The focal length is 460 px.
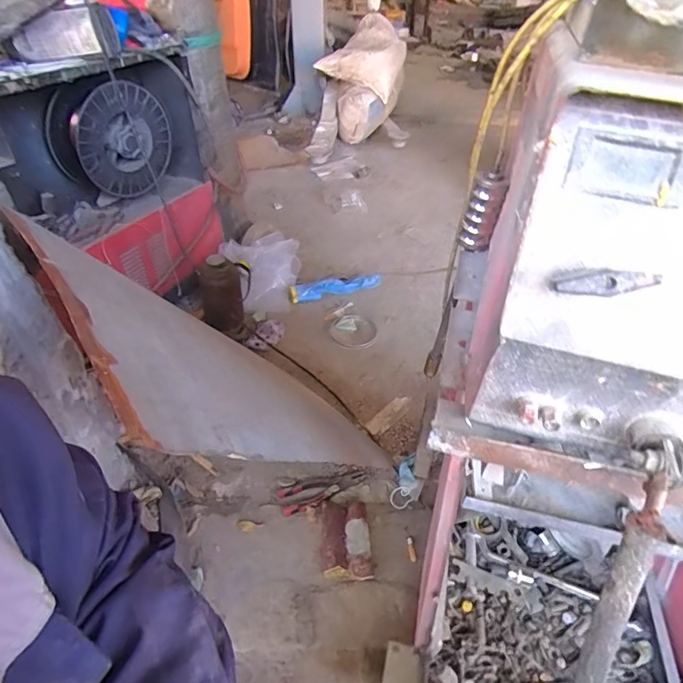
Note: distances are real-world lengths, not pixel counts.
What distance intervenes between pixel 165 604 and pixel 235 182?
4.734 feet

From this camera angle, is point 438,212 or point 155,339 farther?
point 438,212

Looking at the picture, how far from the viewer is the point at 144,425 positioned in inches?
18.24

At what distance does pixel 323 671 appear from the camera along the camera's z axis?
30.81 inches

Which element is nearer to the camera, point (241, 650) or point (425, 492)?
point (241, 650)

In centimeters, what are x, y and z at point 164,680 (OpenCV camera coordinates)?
(-11.4, 21.9, 31.1)

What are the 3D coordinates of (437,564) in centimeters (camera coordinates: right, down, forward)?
(13.6, 31.5, 66.1)

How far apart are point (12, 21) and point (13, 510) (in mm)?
1076

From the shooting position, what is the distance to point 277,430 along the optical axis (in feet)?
2.258

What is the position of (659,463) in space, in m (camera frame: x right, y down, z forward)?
(0.230, 0.088, 0.328)

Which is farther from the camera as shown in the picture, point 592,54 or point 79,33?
point 79,33

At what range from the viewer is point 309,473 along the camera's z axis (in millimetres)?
1062

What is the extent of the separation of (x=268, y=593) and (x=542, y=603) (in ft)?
1.558

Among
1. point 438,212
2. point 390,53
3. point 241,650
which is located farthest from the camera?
point 390,53

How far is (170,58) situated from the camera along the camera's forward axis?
47.26 inches

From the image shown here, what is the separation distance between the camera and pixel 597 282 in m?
0.294

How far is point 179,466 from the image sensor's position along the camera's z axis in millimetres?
1082

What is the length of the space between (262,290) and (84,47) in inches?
30.01

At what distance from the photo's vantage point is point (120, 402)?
459mm

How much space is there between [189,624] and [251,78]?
2.745m

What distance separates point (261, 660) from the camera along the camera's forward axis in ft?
2.606

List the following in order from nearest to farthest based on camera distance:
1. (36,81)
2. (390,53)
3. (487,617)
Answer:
1. (487,617)
2. (36,81)
3. (390,53)

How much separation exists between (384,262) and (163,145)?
85.8 cm
